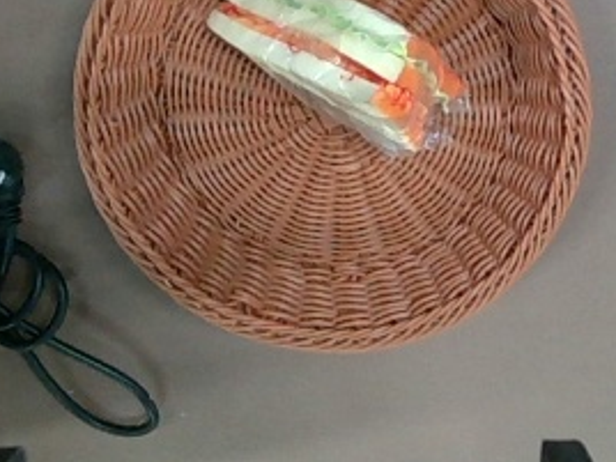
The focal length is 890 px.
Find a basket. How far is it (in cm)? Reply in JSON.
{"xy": [164, 212], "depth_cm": 54.0}
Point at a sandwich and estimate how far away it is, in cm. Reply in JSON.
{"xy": [341, 54], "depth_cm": 43.4}
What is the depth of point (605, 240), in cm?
59.0
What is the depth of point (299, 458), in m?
0.627
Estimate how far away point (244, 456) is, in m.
0.625
